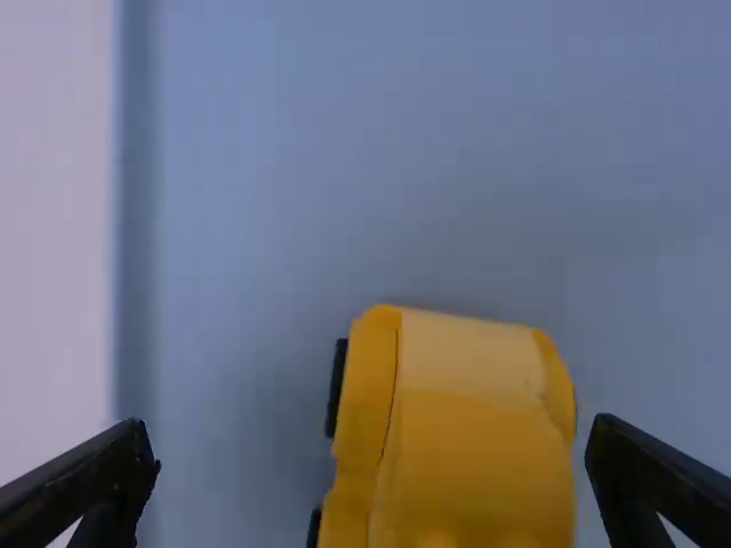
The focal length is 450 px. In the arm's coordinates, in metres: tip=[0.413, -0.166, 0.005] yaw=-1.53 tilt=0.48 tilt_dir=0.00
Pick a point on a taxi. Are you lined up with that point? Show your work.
Taxi: pixel (474, 445)
Spot straight below the gripper: (370, 443)
Gap right in the image ≈ 0.019 m
Gap up in the image ≈ 0.004 m
Image right, in the arm's axes = (cos(yaw), sin(yaw)) = (cos(-1.53), sin(-1.53)) = (0.041, -0.999)
Image up, in the arm's axes = (-sin(yaw), cos(yaw)) = (0.999, 0.041)
Move = gap right × image right + gap up × image up = 0.019 × (0.041, -0.999) + 0.004 × (0.999, 0.041) = (0.005, -0.019) m
Target = tip + move = (0.413, -0.166) + (0.005, -0.019) = (0.418, -0.185) m
Length of the move = √(0.005² + (-0.019)²) = 0.01965 m
Lined up (within 0.02 m)? 0.01965 < 0.02, so yes
